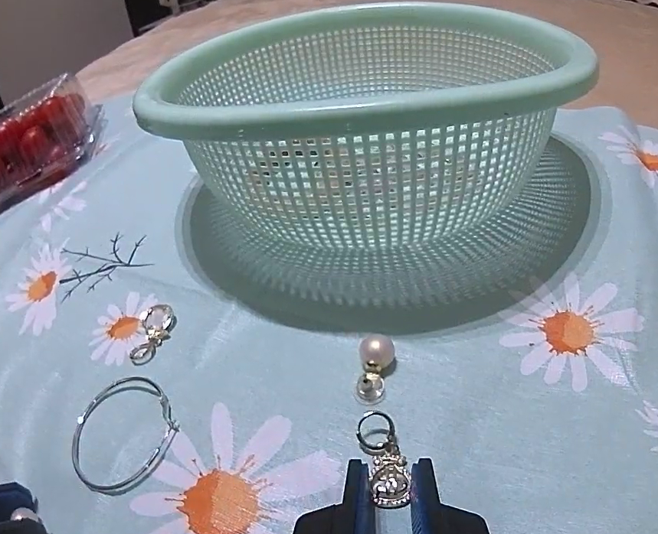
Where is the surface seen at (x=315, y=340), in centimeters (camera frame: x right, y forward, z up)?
(-0.5, 16.9, -2.6)

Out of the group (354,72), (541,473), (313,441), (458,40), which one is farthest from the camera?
(354,72)

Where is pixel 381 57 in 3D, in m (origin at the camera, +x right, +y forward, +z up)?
(0.031, 0.295, 0.142)

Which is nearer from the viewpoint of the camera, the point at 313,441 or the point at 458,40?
the point at 313,441

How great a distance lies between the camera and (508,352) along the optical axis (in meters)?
0.152

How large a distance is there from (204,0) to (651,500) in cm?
199.4

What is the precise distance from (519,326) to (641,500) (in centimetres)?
7.7

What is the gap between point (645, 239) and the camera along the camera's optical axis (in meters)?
0.177

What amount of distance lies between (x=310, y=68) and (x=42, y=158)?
23.7 cm

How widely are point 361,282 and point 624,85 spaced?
332 millimetres

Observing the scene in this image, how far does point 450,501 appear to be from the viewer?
0.113 m

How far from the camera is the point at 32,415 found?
0.526 ft

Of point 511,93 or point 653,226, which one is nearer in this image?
point 511,93

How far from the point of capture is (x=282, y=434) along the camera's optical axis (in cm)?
13.8

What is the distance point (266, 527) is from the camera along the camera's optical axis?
11.4 cm

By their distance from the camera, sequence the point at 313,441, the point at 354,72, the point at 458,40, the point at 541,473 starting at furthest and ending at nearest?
the point at 354,72 > the point at 458,40 > the point at 313,441 > the point at 541,473

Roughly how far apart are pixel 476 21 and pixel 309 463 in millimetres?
259

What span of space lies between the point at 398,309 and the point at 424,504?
0.296ft

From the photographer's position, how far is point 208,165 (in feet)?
0.561

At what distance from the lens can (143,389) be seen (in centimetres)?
16.2

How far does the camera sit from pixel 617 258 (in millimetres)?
173

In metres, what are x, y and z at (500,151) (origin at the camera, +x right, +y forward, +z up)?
(0.060, 0.159, 0.043)

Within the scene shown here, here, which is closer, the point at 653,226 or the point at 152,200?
the point at 653,226
